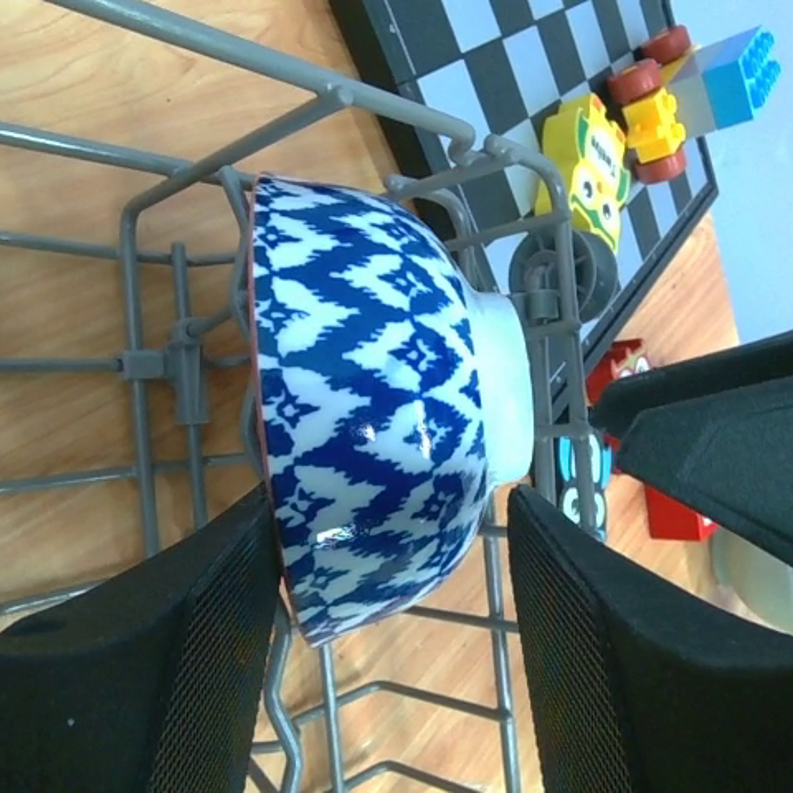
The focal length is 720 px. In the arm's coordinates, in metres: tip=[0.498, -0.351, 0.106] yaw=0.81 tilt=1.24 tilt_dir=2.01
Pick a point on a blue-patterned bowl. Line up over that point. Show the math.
Blue-patterned bowl: pixel (397, 422)
Where the gripper would land: (394, 492)
Gap right in the image ≈ -0.015 m
Gap up in the image ≈ 0.012 m
Image right, in the arm's axes = (cos(yaw), sin(yaw)) = (cos(0.81), sin(0.81)) = (0.689, 0.724)
Image up, in the arm's axes = (-sin(yaw), cos(yaw)) = (-0.724, 0.689)
Move = gap right × image right + gap up × image up = -0.015 × (0.689, 0.724) + 0.012 × (-0.724, 0.689) = (-0.019, -0.003) m
Goal = tip + move = (0.498, -0.351) + (-0.019, -0.003) = (0.479, -0.354) m
Distance to move = √((-0.019)² + (-0.003)²) = 0.019 m
Lined up before moving (within 0.02 m)? 0.019 < 0.02, so yes
